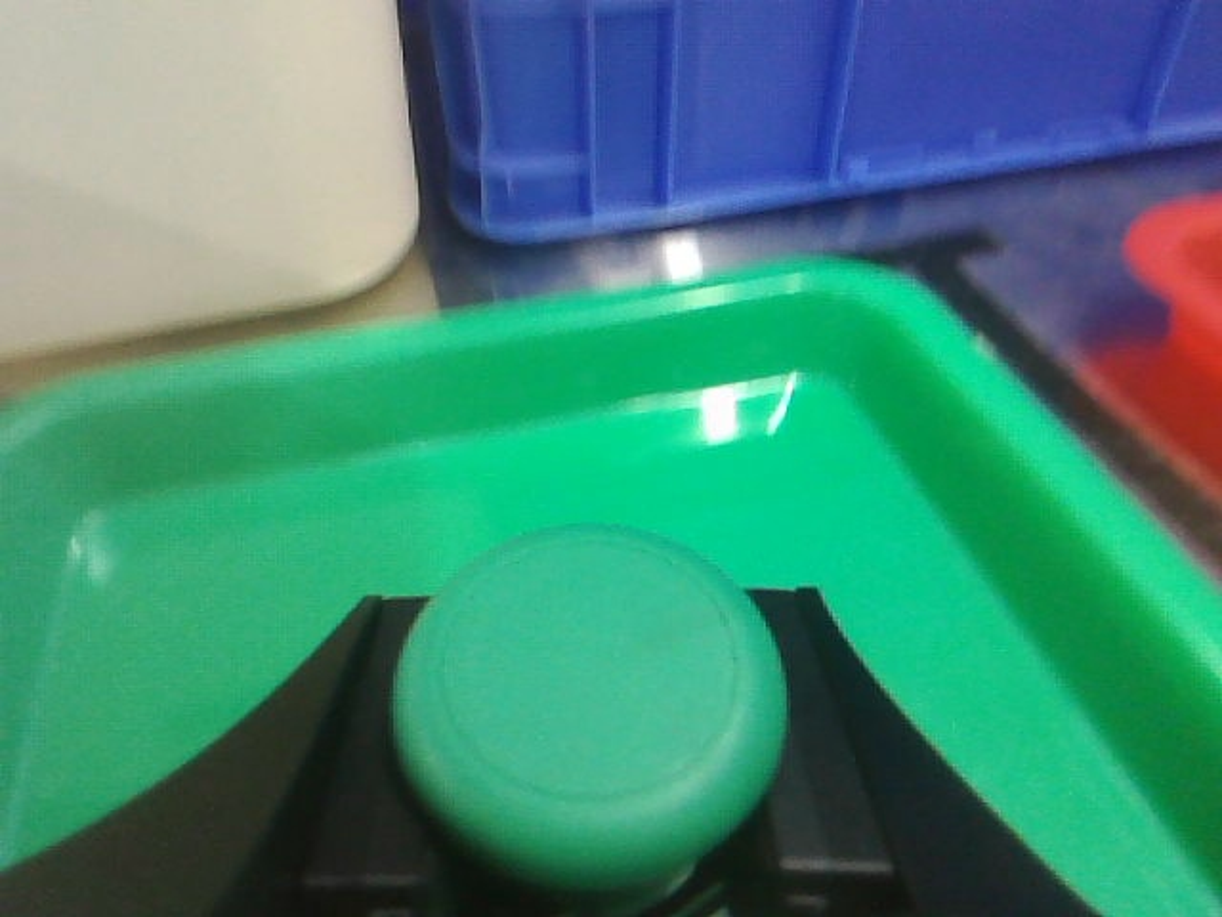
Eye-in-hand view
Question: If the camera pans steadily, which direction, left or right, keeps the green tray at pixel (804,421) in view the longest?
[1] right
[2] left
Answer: [1]

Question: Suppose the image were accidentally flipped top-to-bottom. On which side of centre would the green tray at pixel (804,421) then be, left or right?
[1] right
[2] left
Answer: [1]

